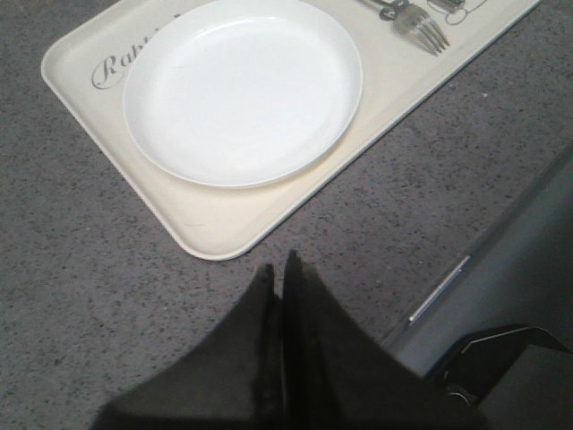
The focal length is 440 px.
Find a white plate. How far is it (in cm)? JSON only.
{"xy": [245, 89], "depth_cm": 35.3}
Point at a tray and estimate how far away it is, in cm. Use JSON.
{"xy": [216, 223], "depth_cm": 30.6}
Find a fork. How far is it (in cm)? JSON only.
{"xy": [413, 21], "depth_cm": 36.5}
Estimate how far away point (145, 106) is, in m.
0.350
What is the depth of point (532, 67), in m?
0.335
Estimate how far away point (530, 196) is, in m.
0.289
